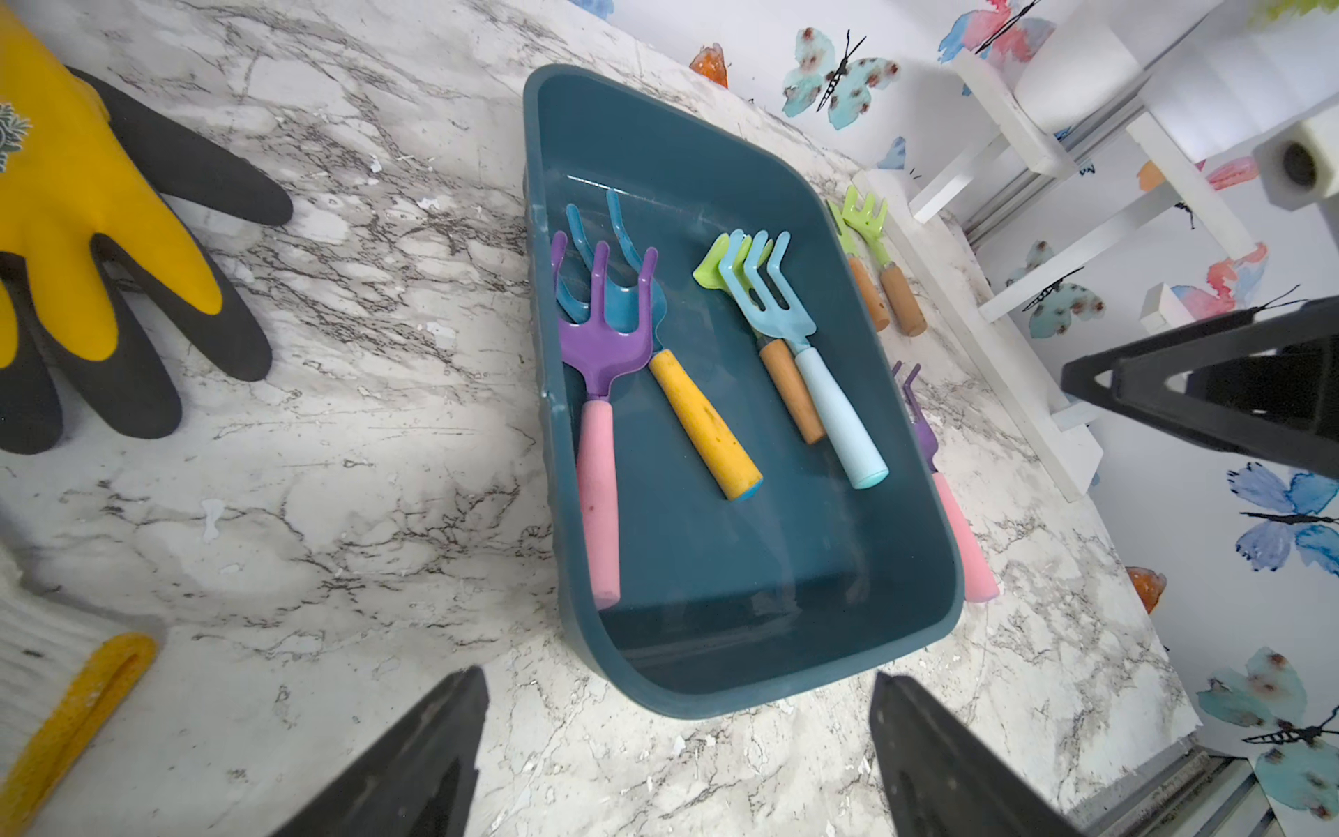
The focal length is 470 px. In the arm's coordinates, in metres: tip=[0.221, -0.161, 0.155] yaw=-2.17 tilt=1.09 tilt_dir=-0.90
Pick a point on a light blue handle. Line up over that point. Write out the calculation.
Light blue handle: at (848, 434)
Going straight down, the gripper lands at: (511, 712)
Offset right in the picture ≈ 0.189 m
Offset up in the picture ≈ 0.158 m
Picture right, in the arm's axes = (cos(yaw), sin(yaw)) = (cos(-2.17), sin(-2.17)) = (-0.564, -0.826)
Picture up, in the arm's axes = (-sin(yaw), cos(yaw)) = (0.826, -0.564)
Move = offset right · picture right + offset up · picture up = 0.189 · (-0.564, -0.826) + 0.158 · (0.826, -0.564) = (0.024, -0.245) m
Target = tip + move = (0.221, -0.161) + (0.024, -0.245) = (0.245, -0.406) m
Distance to move = √(0.024² + (-0.245)²) = 0.246 m
Already lined up (within 0.02 m)? 0.246 ≥ 0.02, so no
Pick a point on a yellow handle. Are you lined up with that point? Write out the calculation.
Yellow handle: at (736, 475)
Going straight down, the gripper lands at: (511, 712)
Offset right in the picture ≈ 0.105 m
Offset up in the picture ≈ 0.118 m
Picture right, in the arm's axes = (cos(yaw), sin(yaw)) = (cos(-2.17), sin(-2.17)) = (-0.564, -0.826)
Picture up, in the arm's axes = (-sin(yaw), cos(yaw)) = (0.826, -0.564)
Move = offset right · picture right + offset up · picture up = 0.105 · (-0.564, -0.826) + 0.118 · (0.826, -0.564) = (0.038, -0.153) m
Target = tip + move = (0.221, -0.161) + (0.038, -0.153) = (0.259, -0.314) m
Distance to move = √(0.038² + (-0.153)²) = 0.158 m
Lined up (within 0.02 m)? 0.158 ≥ 0.02, so no
